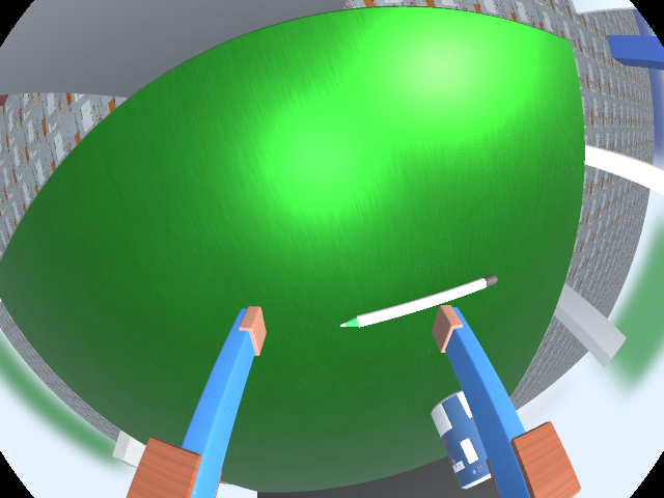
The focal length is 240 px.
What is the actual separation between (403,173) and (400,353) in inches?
5.39

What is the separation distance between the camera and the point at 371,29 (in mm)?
79

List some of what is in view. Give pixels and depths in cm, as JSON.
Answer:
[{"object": "can", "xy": [461, 439], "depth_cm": 18.1}, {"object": "pen", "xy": [420, 303], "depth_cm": 14.5}]

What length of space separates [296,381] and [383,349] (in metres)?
0.075

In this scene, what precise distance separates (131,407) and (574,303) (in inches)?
64.71

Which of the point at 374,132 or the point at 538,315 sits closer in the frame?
the point at 374,132

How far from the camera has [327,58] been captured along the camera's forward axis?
0.085 metres

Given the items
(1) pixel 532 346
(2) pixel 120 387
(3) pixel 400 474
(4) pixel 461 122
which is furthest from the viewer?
(3) pixel 400 474

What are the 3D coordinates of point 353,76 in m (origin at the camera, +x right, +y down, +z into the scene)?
(0.010, -0.078, 0.090)

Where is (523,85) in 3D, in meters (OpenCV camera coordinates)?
(0.122, -0.104, 0.094)

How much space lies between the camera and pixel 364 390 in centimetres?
19.4

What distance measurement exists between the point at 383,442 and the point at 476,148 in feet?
1.297

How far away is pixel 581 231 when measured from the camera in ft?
3.406

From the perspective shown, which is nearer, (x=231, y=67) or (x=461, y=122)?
(x=231, y=67)

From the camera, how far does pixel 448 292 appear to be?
0.482 feet

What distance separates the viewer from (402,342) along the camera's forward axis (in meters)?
0.169

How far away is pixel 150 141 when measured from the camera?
0.288 feet

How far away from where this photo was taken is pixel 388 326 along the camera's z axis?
15.8cm
